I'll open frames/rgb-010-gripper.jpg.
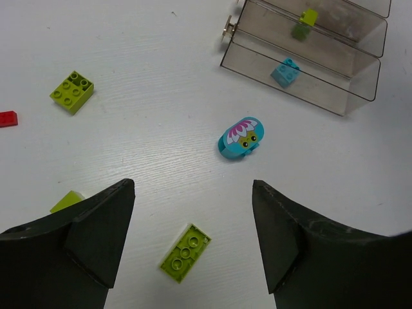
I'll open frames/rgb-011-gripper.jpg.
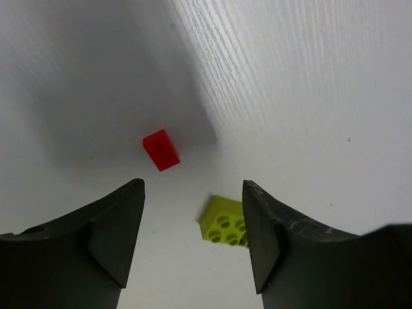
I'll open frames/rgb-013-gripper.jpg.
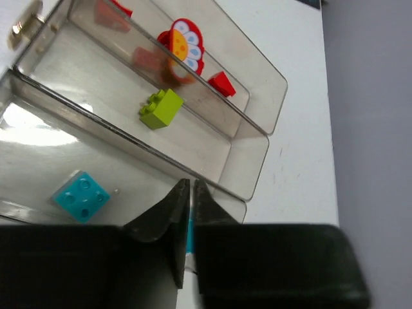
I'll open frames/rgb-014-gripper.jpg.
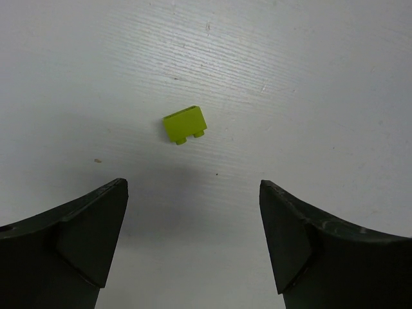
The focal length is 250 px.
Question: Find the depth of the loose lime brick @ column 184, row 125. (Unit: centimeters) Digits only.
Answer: 20.1

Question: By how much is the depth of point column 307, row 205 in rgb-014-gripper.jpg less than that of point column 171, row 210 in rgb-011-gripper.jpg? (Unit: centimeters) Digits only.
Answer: 10.6

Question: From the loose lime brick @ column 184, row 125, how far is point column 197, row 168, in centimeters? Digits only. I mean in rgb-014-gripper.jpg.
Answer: 5.6

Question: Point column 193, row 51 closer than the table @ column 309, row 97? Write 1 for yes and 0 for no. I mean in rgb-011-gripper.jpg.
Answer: 1

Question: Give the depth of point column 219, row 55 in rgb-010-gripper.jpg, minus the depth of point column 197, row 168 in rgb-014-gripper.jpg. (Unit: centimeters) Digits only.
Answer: 15.9

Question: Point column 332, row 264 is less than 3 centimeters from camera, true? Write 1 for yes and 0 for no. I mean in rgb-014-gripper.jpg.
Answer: 0

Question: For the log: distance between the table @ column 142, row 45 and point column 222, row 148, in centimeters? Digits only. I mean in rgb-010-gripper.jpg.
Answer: 20.1

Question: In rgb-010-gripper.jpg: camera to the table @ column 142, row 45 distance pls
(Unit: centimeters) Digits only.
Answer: 38.2

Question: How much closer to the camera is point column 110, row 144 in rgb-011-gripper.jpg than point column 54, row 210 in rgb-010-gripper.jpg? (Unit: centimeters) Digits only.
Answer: 11.1

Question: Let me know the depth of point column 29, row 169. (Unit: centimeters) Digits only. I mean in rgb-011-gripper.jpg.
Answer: 16.8

